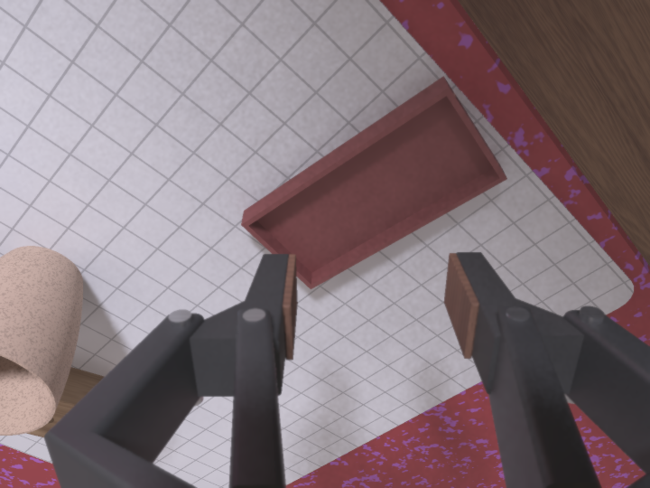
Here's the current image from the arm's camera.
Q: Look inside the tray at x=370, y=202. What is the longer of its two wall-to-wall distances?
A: 9 centimetres
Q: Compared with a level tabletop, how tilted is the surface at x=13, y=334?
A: 87°
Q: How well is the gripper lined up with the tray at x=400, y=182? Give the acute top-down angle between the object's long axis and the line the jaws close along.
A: 37°
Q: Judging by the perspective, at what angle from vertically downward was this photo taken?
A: 39°
